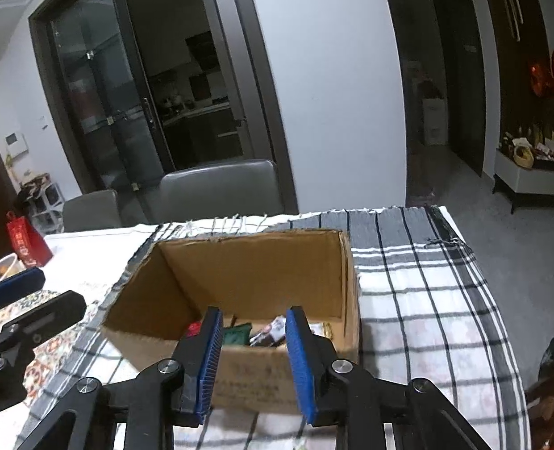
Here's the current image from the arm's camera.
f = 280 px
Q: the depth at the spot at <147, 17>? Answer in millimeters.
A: Around 2619 mm
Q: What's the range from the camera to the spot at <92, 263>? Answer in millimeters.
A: Around 615 mm
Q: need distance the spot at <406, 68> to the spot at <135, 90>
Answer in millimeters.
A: Around 3097 mm
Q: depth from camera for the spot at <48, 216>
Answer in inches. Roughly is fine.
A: Around 63 in
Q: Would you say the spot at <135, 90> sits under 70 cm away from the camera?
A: Nope
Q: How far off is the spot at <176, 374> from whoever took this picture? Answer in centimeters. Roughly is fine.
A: Around 7 cm
